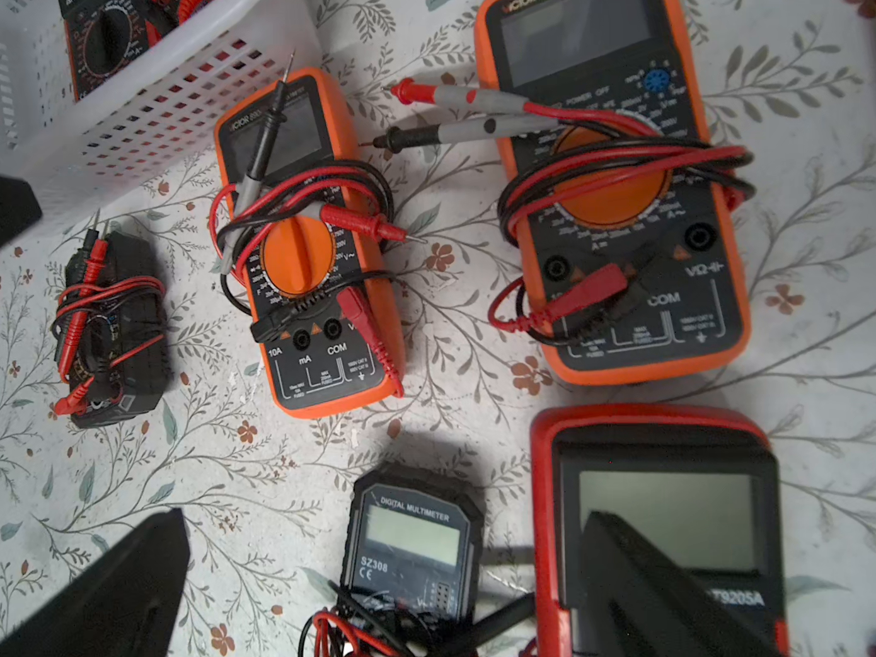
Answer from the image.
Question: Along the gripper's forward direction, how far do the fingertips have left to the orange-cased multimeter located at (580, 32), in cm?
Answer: 15.8 cm.

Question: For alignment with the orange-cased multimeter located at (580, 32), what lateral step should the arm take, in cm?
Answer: Right by 8.4 cm.

